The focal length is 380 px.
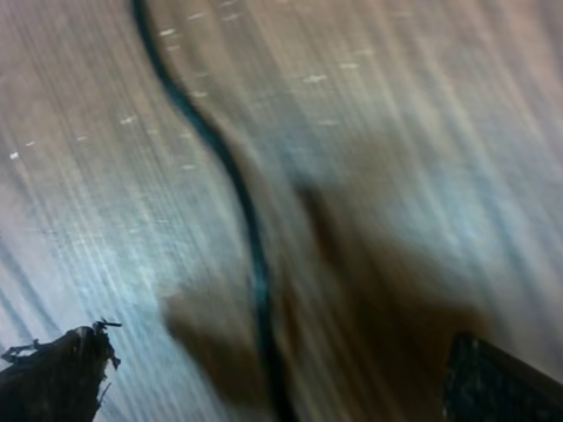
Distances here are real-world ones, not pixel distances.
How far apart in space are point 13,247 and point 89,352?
0.07 metres

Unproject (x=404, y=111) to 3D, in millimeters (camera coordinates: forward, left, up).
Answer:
(103, -33, 27)

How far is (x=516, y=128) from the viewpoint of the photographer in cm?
9.9

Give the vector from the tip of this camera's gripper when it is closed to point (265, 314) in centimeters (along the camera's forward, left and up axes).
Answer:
(1.6, 0.4, 0.4)

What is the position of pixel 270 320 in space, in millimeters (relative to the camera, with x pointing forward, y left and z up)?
(111, 3, -32)

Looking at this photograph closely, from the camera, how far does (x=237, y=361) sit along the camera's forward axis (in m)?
0.11

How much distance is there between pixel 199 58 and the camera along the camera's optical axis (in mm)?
113

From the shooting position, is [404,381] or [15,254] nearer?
[404,381]

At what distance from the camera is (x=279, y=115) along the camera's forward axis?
0.358ft

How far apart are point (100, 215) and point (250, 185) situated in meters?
0.05

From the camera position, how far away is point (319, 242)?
0.11m

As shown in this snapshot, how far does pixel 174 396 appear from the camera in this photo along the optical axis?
0.381 ft

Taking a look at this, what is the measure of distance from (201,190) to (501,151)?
0.274ft

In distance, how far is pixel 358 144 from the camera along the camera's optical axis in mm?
105

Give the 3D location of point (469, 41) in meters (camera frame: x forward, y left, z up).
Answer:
(0.100, -0.050, 0.045)

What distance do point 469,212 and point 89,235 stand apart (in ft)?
0.37

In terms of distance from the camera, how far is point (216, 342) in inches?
4.47

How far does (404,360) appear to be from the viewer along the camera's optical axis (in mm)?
104

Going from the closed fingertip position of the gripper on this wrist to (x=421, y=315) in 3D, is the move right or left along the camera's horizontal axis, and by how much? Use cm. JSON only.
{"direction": "right", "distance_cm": 3.9}

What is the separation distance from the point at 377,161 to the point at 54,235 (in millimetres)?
104

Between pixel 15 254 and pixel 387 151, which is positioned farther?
pixel 15 254

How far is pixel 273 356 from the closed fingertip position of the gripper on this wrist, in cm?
1.8

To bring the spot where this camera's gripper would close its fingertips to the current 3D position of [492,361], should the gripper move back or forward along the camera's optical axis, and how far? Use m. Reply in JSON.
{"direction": "back", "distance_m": 0.019}

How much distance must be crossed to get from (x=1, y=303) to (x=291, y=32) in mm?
128
